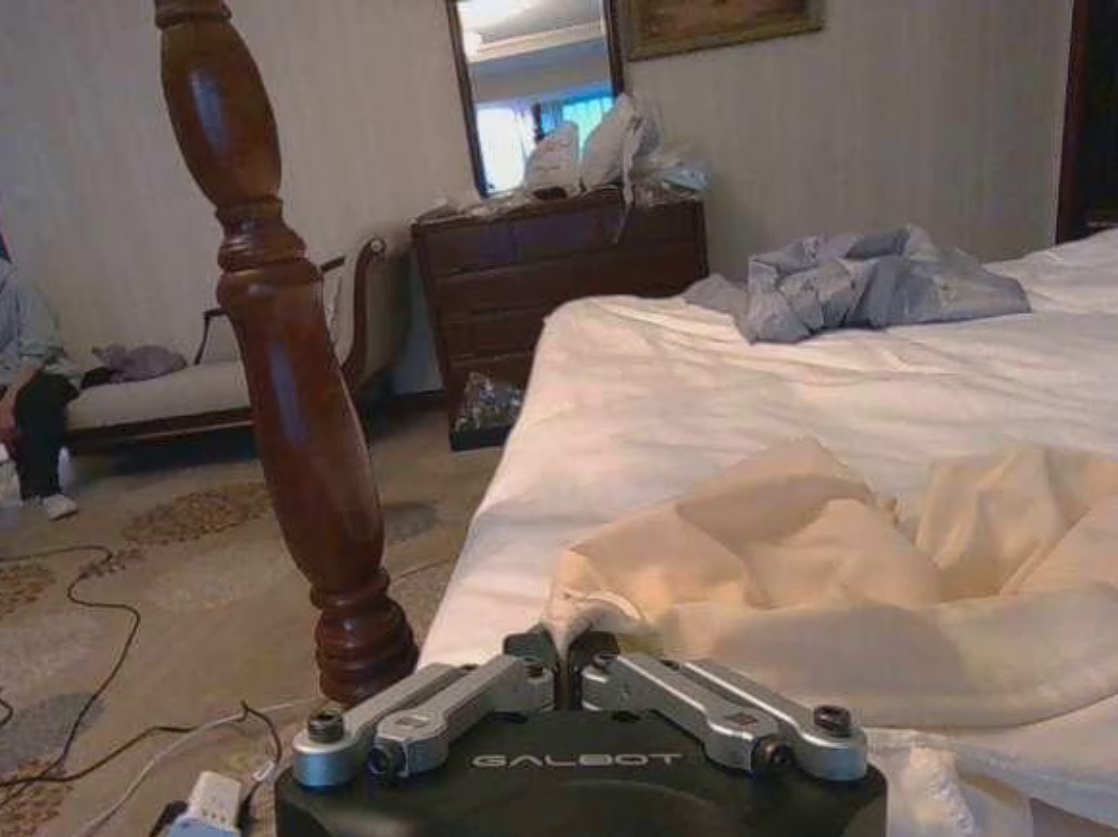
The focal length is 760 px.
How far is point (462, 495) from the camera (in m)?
2.548
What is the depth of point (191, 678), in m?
1.677
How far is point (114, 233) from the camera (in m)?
3.689
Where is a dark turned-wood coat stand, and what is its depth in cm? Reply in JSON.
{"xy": [310, 441], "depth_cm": 67.3}
